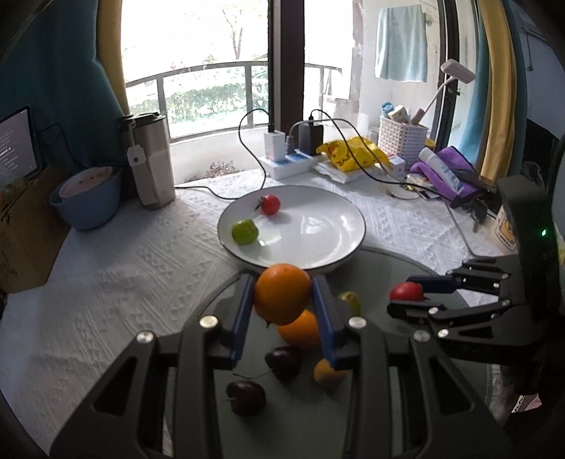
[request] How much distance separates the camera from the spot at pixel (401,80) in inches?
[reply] 44.6 inches, roughly.
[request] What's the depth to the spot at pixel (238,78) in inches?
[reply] It's 58.4 inches away.
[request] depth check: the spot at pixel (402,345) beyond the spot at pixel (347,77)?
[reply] no
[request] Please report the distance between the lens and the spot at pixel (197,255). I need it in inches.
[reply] It's about 9.8 inches away.
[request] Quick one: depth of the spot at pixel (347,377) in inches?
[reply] Close to 5.3 inches.
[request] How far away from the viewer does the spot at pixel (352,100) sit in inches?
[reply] Depth: 71.5 inches.
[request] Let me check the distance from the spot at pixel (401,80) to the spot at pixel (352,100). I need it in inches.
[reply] Best guess: 28.6 inches.
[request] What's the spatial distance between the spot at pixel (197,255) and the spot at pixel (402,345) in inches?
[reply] Best guess: 9.3 inches.
